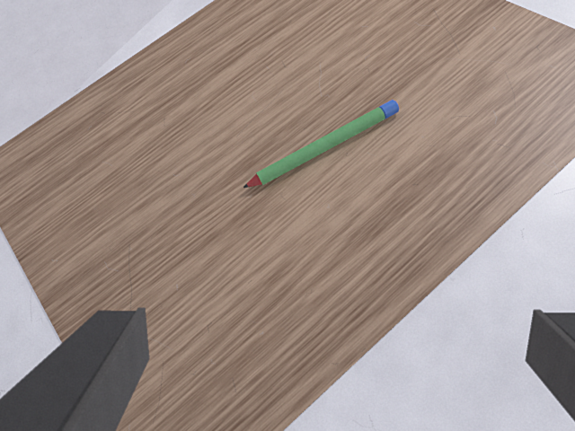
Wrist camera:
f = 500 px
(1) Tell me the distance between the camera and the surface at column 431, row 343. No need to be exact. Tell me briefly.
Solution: Close to 0.26 m.
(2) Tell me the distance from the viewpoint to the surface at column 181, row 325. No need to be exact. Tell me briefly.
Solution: That's 0.29 m.
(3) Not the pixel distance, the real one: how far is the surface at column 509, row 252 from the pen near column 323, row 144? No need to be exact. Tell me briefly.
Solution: 0.13 m
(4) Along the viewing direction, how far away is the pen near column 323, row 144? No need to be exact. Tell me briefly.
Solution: Its depth is about 0.33 m.
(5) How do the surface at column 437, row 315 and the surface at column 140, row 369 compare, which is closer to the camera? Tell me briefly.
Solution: The surface at column 140, row 369, it seems.
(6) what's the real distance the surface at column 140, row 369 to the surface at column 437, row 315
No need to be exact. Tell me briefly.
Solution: ~0.21 m
